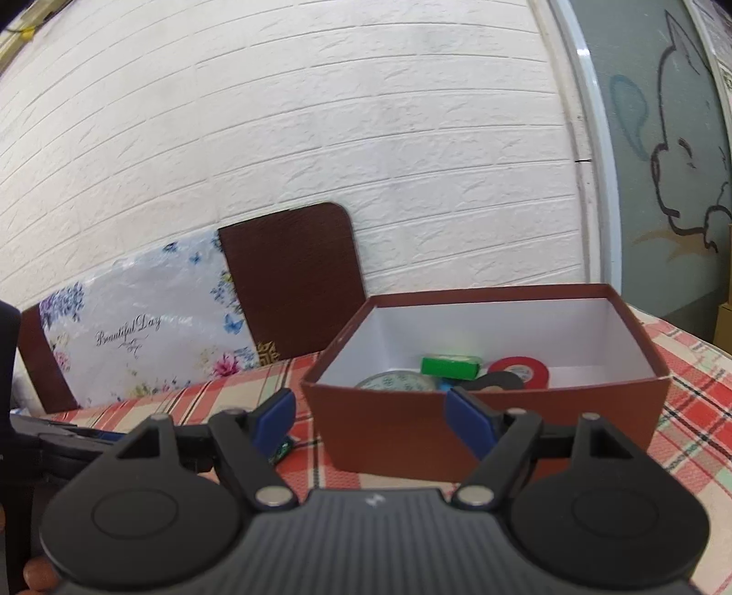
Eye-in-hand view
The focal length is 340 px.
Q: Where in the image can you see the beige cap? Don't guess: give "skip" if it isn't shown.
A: skip
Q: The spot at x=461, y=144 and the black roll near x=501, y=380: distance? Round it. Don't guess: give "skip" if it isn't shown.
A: around 16 inches
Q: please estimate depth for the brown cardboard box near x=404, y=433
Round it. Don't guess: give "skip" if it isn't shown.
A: around 9 inches
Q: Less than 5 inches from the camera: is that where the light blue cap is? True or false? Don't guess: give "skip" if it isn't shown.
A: skip
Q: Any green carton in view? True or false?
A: true
